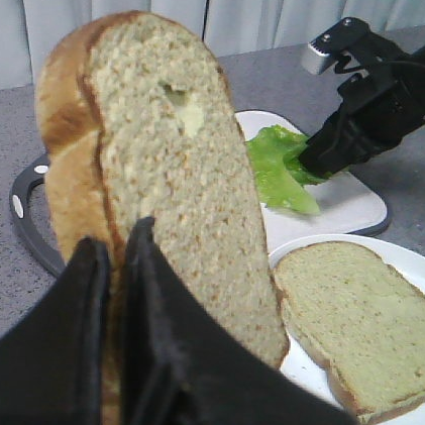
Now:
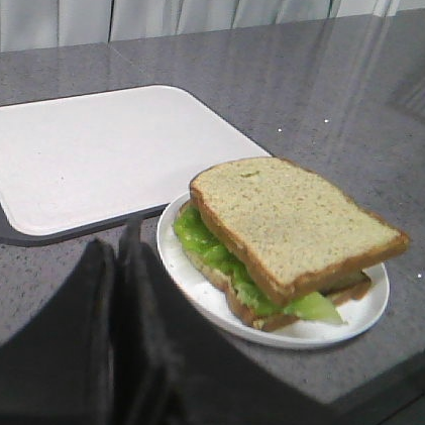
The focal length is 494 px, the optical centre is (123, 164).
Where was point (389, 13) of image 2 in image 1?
out of view
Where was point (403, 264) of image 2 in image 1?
out of view
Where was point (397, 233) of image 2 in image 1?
out of view
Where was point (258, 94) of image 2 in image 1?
hidden
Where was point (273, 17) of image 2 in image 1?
[382, 23]
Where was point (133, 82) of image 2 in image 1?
hidden
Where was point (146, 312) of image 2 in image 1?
on the gripper
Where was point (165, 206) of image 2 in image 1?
hidden
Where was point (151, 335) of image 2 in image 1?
on the gripper
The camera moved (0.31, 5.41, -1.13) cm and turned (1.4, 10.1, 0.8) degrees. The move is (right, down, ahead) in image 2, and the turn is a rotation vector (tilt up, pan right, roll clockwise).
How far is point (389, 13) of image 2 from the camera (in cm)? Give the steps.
Match in image 1: out of view, so can't triangulate
Estimated depth ≈ 113.7 cm
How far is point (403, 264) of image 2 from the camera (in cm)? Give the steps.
Match in image 1: out of view, so can't triangulate
Estimated depth ≈ 43.4 cm
